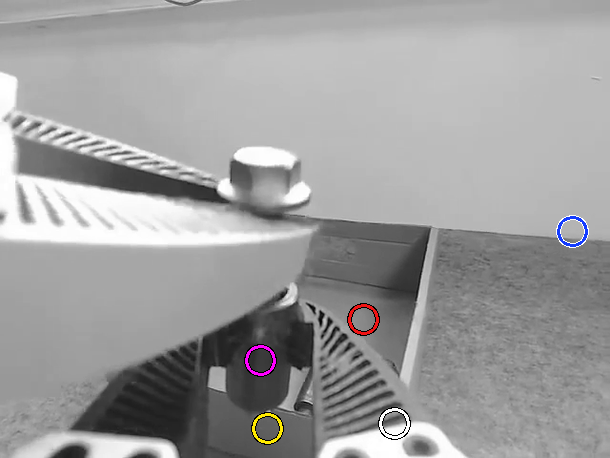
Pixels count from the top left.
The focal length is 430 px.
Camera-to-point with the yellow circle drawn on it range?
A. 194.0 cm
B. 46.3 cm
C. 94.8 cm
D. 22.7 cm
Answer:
D
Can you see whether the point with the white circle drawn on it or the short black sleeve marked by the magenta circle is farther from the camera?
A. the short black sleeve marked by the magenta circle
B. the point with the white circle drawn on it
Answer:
A
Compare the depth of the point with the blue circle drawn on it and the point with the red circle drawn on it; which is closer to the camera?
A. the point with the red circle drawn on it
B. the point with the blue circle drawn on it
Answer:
A
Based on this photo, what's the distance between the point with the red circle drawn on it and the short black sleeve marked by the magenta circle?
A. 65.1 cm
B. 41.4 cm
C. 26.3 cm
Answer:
C
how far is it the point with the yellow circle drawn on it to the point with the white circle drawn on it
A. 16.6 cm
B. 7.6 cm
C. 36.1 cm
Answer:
A
